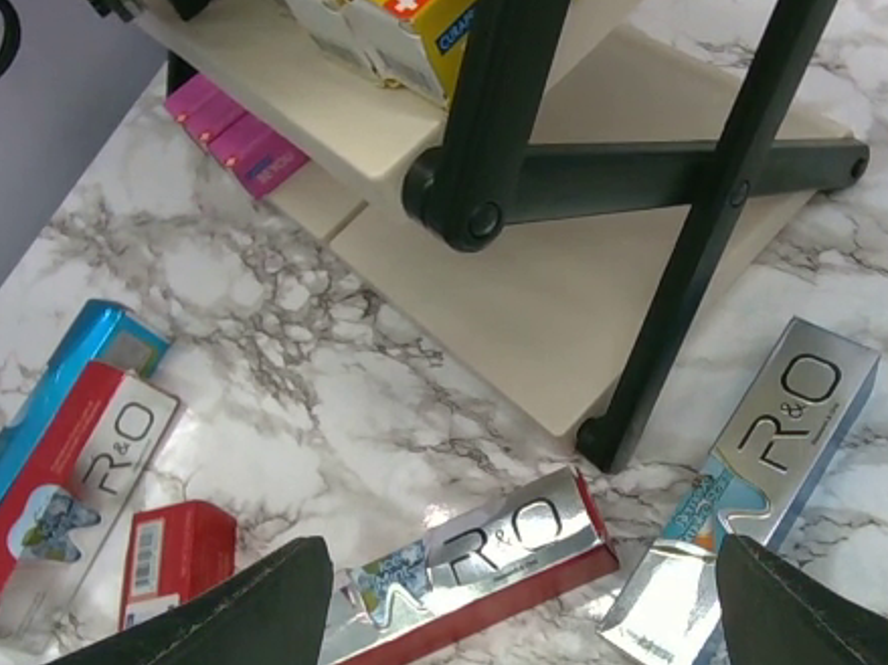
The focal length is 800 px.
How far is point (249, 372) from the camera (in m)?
0.544
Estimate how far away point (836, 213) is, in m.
0.460
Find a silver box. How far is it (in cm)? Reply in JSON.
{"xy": [773, 451], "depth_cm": 37.6}
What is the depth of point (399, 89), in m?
0.255
